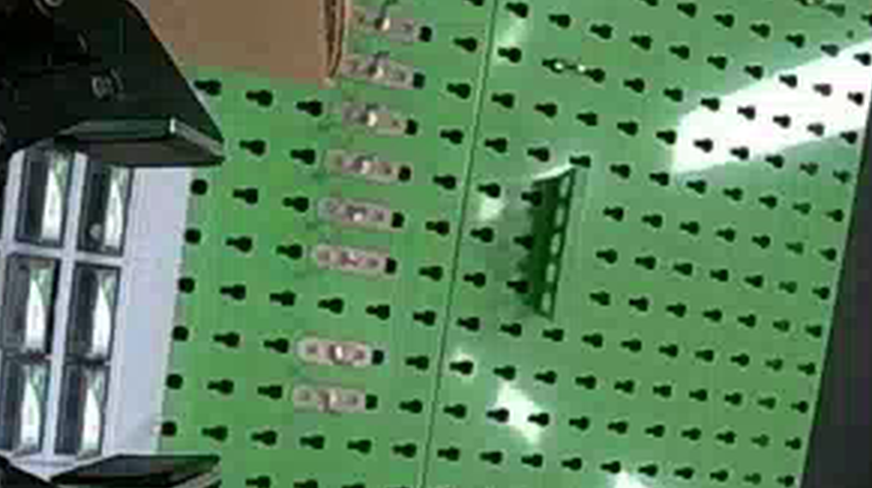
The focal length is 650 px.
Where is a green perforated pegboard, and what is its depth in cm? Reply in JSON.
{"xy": [591, 318], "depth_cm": 78.8}
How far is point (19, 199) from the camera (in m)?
0.502
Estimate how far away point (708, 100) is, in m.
0.806
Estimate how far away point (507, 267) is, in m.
0.760
